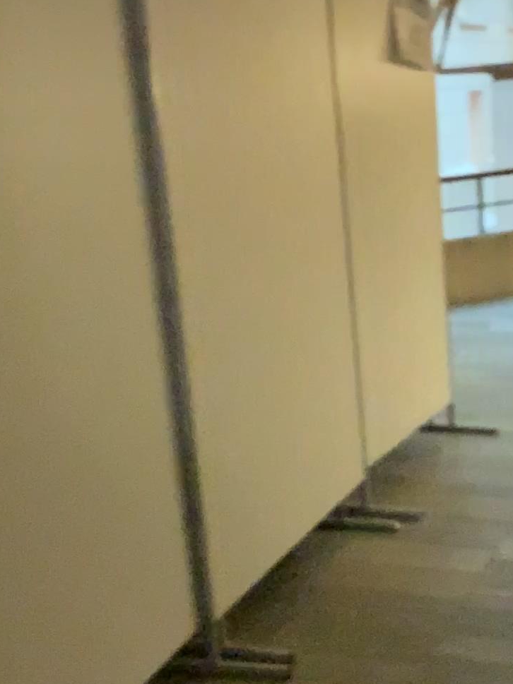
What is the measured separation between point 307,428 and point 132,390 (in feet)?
3.57

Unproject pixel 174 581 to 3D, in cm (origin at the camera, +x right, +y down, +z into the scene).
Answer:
(-21, 63, 300)

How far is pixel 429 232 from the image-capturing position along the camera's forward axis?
4866 mm

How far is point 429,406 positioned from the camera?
4903 millimetres

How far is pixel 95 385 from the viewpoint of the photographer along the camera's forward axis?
2624 millimetres

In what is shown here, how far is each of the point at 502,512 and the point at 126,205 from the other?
1.98m

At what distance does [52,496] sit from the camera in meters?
2.46

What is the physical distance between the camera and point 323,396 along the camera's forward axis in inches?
153

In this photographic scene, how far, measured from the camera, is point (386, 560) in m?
3.74

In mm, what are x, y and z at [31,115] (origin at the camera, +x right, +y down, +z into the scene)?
(-470, -474, 2401)

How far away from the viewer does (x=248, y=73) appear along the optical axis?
3.34 meters

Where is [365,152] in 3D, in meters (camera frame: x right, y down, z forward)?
(0.41, -0.71, 4.28)

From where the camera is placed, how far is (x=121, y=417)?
2.73 meters

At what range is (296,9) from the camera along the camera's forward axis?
3.68 meters
